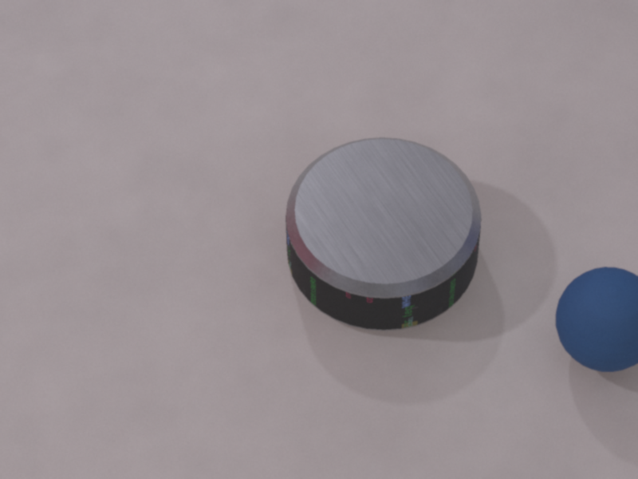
depth to the can at pixel column 383, row 233 (inches)	35.5
the can at pixel column 383, row 233 ↔ the ball at pixel column 600, row 319 distance (inches)	4.0
the ball at pixel column 600, row 319 z distance from camera (inches)	34.3
spatial distance pixel column 582, row 318 to pixel column 517, row 401 (inches)	1.9
depth of pixel column 532, row 137 (inches)	38.4
range pixel column 630, row 466 to pixel column 60, row 407 (inches)	9.5
